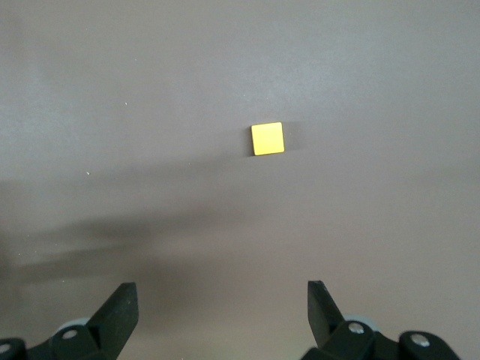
Operator: how much left or right till im lined up with the bright yellow block
No need to be exact. Tell me briefly.
Robot: Best guess: 6 cm right.
Operator: What is the forward (approach-axis) distance from the jaw tips to the bright yellow block? No need to be exact. Tell me briefly.
Robot: Around 37 cm to go.
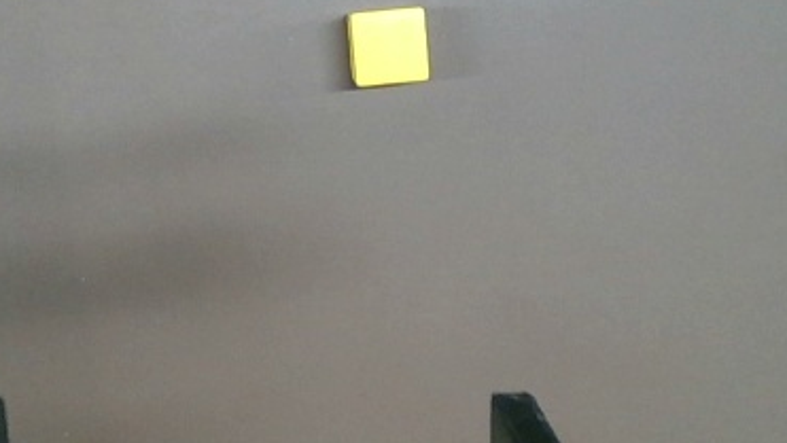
Operator: how much left or right till im lined up with the small yellow block
No need to be exact. Tell me briefly.
Robot: Best guess: 7 cm right.
Operator: What is the forward (approach-axis) distance from the jaw tips to the small yellow block? No need to be exact. Tell me briefly.
Robot: Around 43 cm to go.
